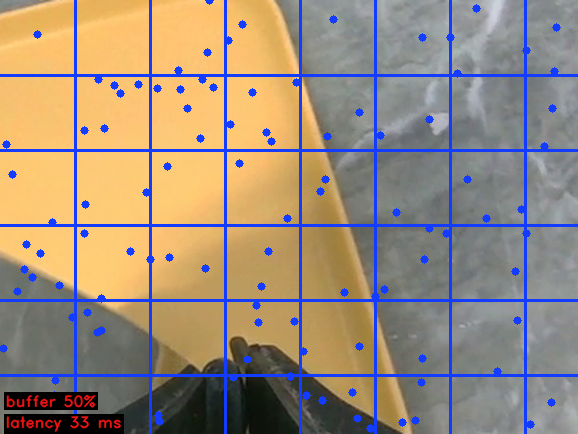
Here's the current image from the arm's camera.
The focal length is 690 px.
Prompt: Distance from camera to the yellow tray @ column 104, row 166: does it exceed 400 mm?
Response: no

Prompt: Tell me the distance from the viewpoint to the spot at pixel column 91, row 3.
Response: The spot at pixel column 91, row 3 sits about 277 mm away.

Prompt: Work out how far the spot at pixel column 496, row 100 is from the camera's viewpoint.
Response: About 276 mm.

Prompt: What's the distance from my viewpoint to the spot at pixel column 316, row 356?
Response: Its depth is about 229 mm.

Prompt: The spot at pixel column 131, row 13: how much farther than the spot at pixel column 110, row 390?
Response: 60 mm farther.

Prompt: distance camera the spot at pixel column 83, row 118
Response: Maybe 262 mm.

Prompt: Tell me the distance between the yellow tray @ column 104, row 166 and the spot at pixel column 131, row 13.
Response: The distance is about 69 mm.

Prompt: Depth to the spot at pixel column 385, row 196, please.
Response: I'd estimate 258 mm.

